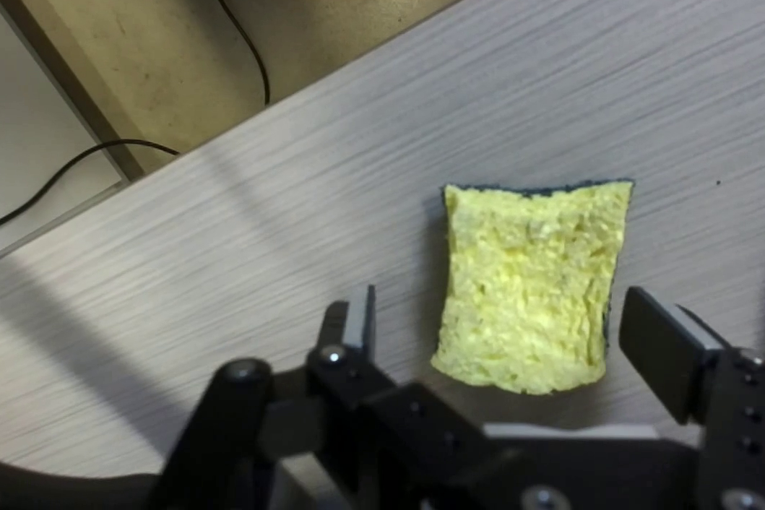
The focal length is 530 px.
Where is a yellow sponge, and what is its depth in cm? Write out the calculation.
Position in the image: (534, 243)
Edges: (449, 277), (610, 290)
Size in the image = √((610 − 449)² + (290 − 277)²) = 162 px
Actual size ≈ 4.5 cm
Distance from the camera = focal length × actual size / size in the image = 530 × 4.5 / 162 = 14.7 cm
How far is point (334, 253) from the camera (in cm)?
17.7
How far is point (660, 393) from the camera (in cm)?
14.3
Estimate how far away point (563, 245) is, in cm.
14.5
